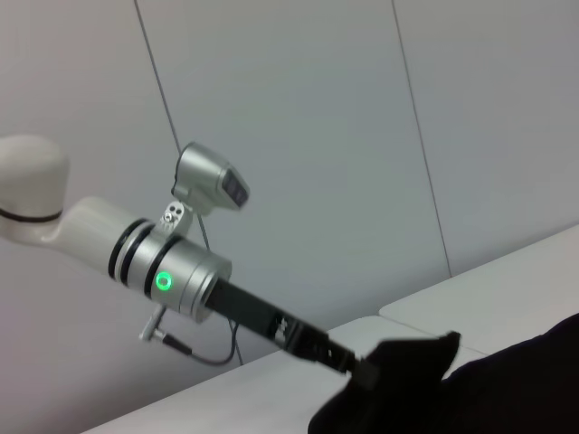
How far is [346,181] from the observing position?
87.8 centimetres

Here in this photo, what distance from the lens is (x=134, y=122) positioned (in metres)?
0.77

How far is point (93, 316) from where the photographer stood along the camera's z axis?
0.77m

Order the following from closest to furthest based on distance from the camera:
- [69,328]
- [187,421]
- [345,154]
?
[187,421] → [69,328] → [345,154]

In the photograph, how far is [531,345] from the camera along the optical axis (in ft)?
1.99

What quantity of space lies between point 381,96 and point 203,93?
0.29 meters

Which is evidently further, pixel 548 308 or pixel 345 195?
pixel 345 195

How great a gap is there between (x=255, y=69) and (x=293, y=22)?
0.306ft

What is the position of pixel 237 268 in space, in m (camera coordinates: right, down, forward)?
(-0.087, 0.075, 0.833)

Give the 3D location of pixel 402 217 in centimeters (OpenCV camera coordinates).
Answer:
(17.9, -0.3, 91.5)

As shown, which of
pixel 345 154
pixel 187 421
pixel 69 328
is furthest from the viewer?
pixel 345 154

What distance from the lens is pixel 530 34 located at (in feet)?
3.11

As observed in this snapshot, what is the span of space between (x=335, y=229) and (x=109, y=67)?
0.41 metres

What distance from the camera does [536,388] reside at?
1.728 feet

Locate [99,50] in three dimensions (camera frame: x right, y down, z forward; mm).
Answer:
(-263, -228, 747)

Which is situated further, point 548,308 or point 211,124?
point 211,124

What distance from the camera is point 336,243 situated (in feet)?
2.89

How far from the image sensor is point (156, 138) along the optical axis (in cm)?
77.9

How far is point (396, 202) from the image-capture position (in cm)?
90.9

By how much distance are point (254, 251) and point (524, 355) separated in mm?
406

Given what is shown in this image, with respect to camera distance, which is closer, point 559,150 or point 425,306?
point 425,306

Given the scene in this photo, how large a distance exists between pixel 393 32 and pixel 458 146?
22.0cm

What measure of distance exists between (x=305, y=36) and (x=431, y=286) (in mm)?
442
